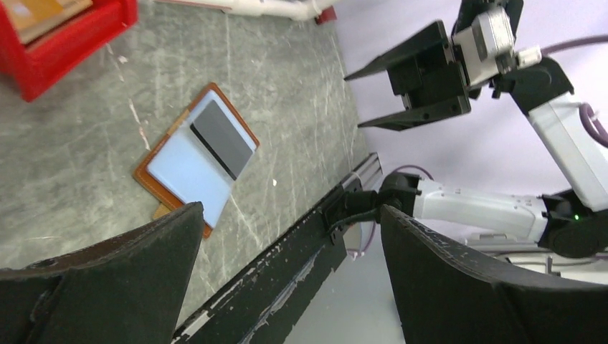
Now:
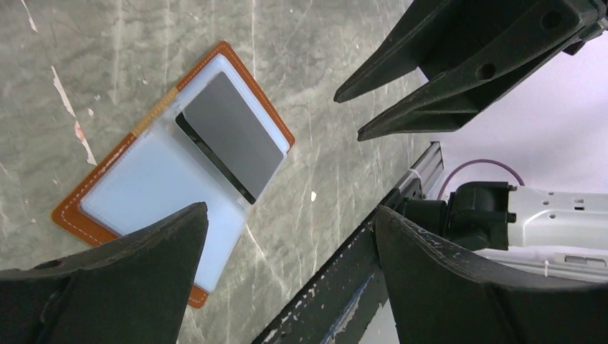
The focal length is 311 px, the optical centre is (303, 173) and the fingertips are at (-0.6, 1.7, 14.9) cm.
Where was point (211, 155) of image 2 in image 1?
[210, 149]
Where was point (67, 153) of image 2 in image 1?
[137, 143]
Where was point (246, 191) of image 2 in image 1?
[231, 173]
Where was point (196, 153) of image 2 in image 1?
[202, 147]
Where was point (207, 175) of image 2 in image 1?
[208, 160]
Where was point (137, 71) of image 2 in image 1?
[167, 100]
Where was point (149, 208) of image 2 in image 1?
[179, 175]
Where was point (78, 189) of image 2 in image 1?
[144, 161]
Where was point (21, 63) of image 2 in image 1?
[117, 97]
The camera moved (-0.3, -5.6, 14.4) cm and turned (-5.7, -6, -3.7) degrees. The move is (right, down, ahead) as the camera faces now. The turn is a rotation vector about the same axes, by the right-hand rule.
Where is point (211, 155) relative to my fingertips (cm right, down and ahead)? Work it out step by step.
In image 1: (210, 149)
Lens distortion: small
With the camera's turn undone = (210, 149) rotated by (5.7, 6, 3.7) degrees = (246, 114)
Shift in y = 114 - 155 = -41 px
Pixels from centre = 114 - 173 = -59 px
Depth = (focal length * move down - pixels from centre * move ahead) / shift = (311 * (-5.6) - (-59) * 14.4) / (-41) = (-1741.6 - (-849.6)) / (-41) = -892 / (-41) = 21.8 cm
Right of the camera = (x - centre x) * depth / focal length = (211 - 303) * 21.8 / 311 = -6.4 cm
Down from the camera = (y - centre y) * depth / focal length = (155 - 173) * 21.8 / 311 = -1.3 cm
Offset = (right, down, depth) - fingertips = (-6.4, -1.3, 21.8) - (-0.6, 1.7, 14.9) = (-5.8, -3.0, 6.9) cm
If I closed now, would that point be between the fingertips? no
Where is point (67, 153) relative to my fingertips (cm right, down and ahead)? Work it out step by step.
In image 1: (137, 143)
Lens distortion: small
With the camera's turn undone = (137, 143) rotated by (5.7, 6, 3.7) degrees = (178, 104)
Shift in x = 178 - 67 = 111 px
Pixels from centre = 178 - 303 = -125 px
Depth = (focal length * move right - pixels from centre * move ahead) / shift = (311 * (-0.3) - (-125) * 14.4) / 111 = (-93.3 - (-1800)) / 111 = 1706.7 / 111 = 15.4 cm
Right of the camera ~ -11.9 cm
Down from the camera ~ -1.0 cm
Offset = (right, down, depth) - fingertips = (-11.9, -1.0, 15.4) - (-0.6, 1.7, 14.9) = (-11.3, -2.7, 0.5) cm
If I closed now, would that point be between the fingertips? no
